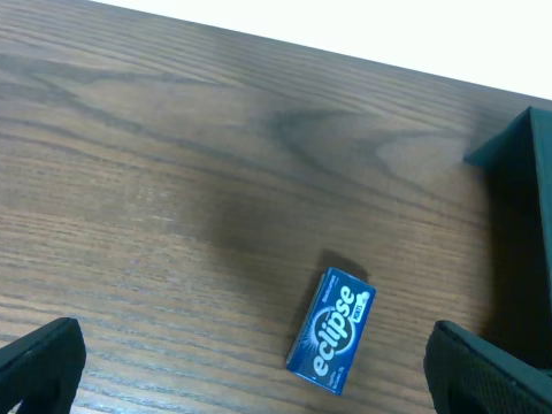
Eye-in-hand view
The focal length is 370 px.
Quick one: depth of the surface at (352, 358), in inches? Maybe 10.0 in.
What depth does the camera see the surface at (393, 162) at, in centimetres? Maybe 34.0 cm.
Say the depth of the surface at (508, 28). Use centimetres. The depth is 35.1 cm.
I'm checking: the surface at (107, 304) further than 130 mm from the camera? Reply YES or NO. YES.
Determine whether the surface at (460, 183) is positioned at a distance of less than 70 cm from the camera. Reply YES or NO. YES.
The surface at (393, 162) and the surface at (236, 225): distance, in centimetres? Looks like 15.4 cm.
